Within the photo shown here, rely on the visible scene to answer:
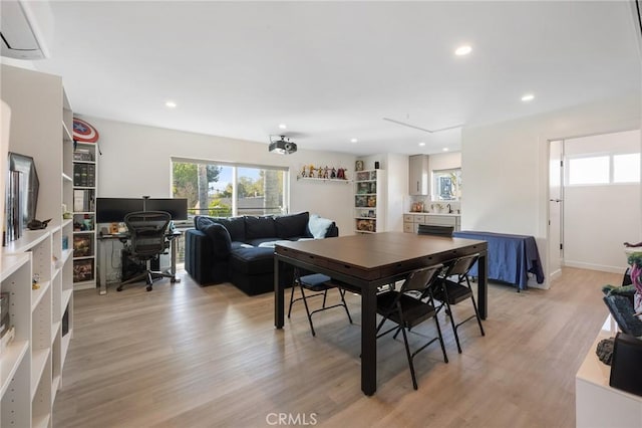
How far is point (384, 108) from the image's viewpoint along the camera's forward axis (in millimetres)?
3666

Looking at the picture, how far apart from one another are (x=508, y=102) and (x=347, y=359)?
346 centimetres

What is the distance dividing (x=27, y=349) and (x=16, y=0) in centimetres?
148

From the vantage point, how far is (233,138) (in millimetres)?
5379

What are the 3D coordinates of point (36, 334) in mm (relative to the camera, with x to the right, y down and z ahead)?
(-1429, 603, 1436)

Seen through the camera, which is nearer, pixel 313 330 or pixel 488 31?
pixel 488 31

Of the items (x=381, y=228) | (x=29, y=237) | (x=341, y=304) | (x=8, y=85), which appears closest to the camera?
(x=29, y=237)

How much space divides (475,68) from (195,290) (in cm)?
404

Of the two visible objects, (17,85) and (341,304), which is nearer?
(17,85)

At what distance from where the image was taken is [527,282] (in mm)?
3850

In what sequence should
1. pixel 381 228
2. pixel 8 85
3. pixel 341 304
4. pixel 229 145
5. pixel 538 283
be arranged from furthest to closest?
1. pixel 381 228
2. pixel 229 145
3. pixel 538 283
4. pixel 341 304
5. pixel 8 85

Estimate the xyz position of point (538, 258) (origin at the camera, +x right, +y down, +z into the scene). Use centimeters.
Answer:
(296, 61, 390)

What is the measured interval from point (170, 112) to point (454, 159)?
5.98 m

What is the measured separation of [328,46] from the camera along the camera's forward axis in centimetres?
223

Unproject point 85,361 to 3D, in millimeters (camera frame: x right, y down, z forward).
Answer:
(-1745, 1090, 2119)

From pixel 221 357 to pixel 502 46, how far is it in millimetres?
3224

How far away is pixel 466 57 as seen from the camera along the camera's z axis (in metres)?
2.38

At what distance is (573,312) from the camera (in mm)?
3057

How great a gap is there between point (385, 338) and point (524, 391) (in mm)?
1013

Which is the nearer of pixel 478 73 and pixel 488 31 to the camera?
pixel 488 31

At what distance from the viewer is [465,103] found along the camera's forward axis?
11.5 feet

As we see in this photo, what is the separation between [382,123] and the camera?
4.38 meters

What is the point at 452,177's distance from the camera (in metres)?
7.07
